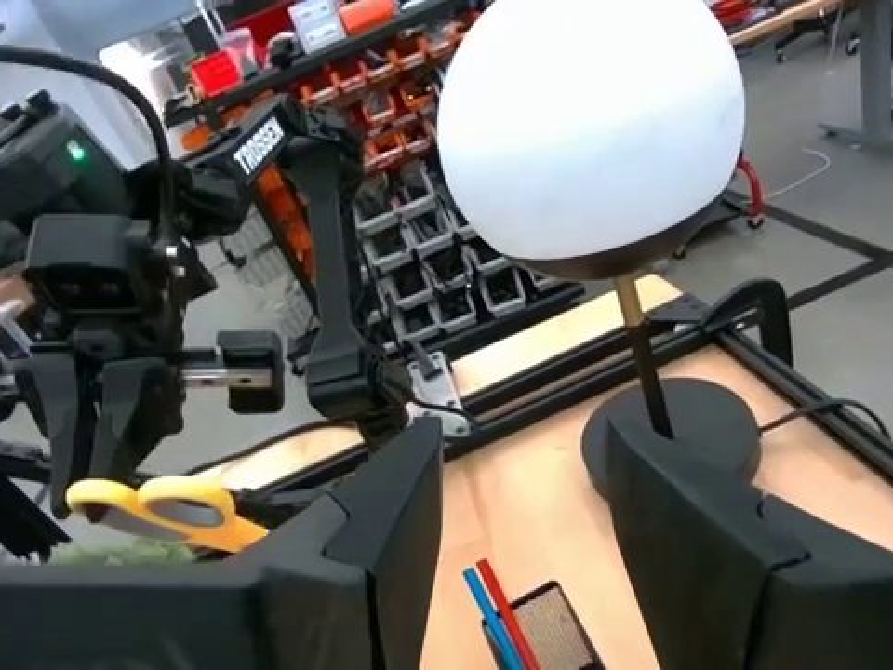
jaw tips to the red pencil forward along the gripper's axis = 0.21 m.
